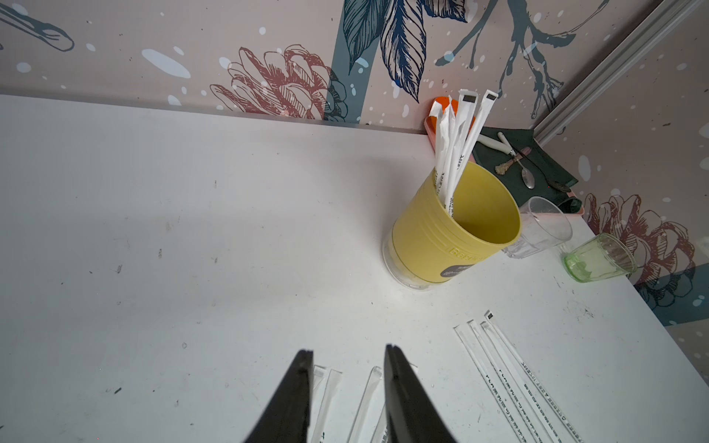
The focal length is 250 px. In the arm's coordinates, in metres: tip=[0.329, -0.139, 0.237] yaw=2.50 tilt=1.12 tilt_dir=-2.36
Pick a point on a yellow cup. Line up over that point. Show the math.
Yellow cup: pixel (434, 245)
Where the gripper would land: (291, 390)
Gap right in the image ≈ 0.133 m
Gap up in the image ≈ 0.127 m
Image right, in the arm's axes = (cos(yaw), sin(yaw)) = (cos(2.50), sin(2.50)) = (-0.801, 0.598)
Image up, in the arm's axes = (-sin(yaw), cos(yaw)) = (-0.598, -0.801)
Move = gap right * image right + gap up * image up = 0.133 * (-0.801, 0.598) + 0.127 * (-0.598, -0.801) = (-0.182, -0.022) m
Goal = tip + move = (0.329, -0.139) + (-0.182, -0.022) = (0.147, -0.161) m
Distance to move = sqrt((-0.182)^2 + (-0.022)^2) = 0.183 m
Lined up already (within 0.02 m)? 0.183 >= 0.02, so no
